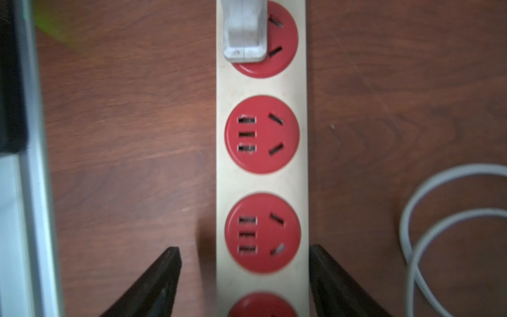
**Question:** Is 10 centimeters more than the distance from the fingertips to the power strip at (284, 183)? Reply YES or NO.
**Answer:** YES

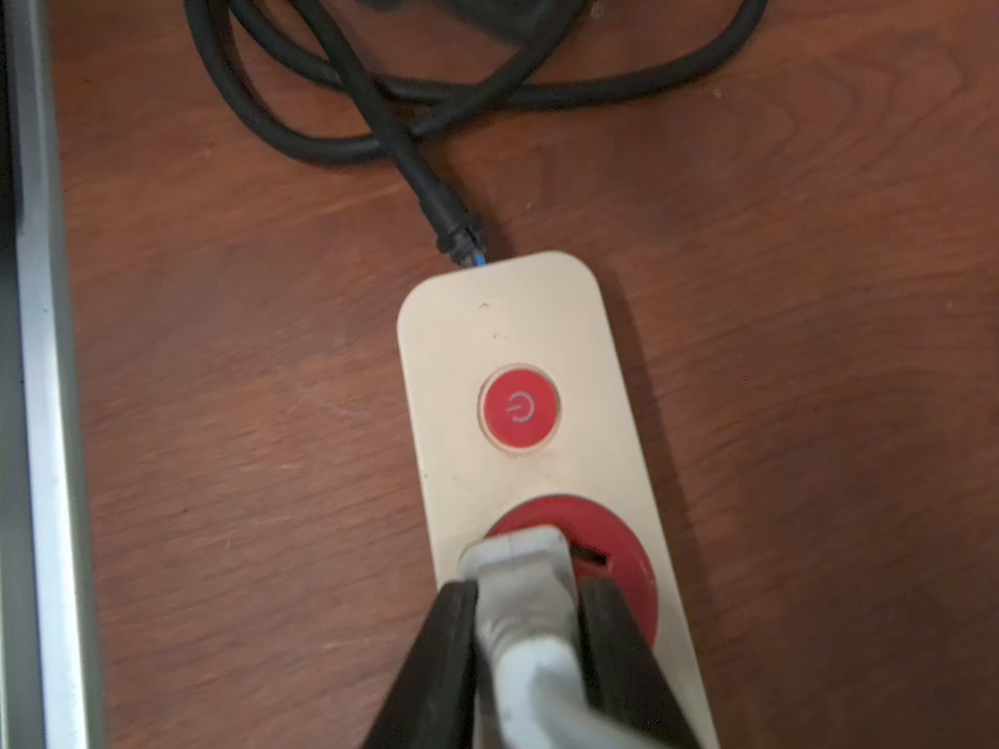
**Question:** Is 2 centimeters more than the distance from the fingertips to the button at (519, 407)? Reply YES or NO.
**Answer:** NO

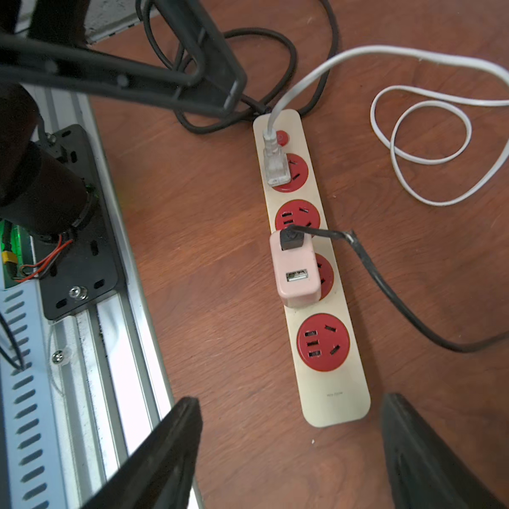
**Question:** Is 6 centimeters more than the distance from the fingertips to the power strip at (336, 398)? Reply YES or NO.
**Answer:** NO

